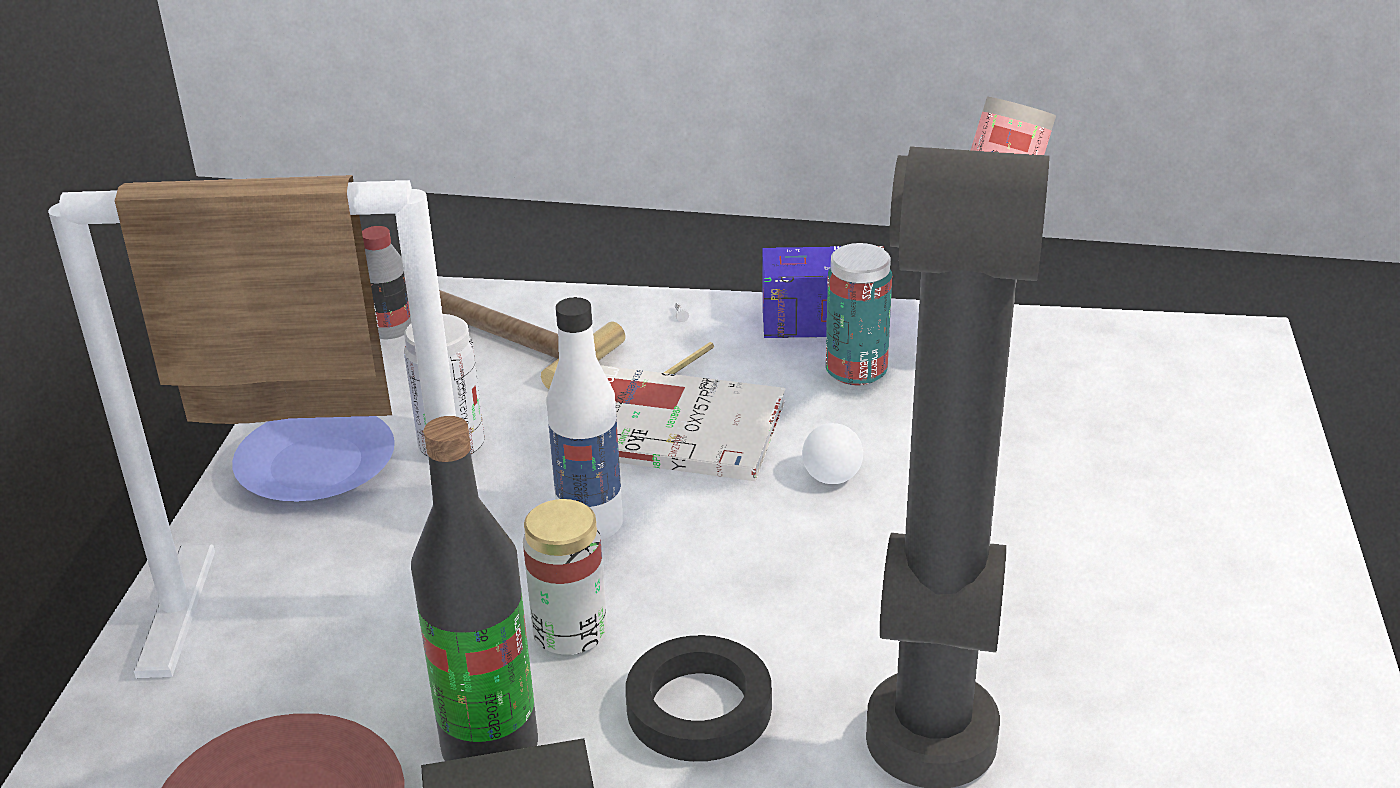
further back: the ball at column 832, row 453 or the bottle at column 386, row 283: the bottle
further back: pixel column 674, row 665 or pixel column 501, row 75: pixel column 501, row 75
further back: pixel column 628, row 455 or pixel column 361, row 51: pixel column 361, row 51
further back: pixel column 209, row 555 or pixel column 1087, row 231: pixel column 1087, row 231
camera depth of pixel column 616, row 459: 1.43 meters
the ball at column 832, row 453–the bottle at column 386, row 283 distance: 0.54 meters
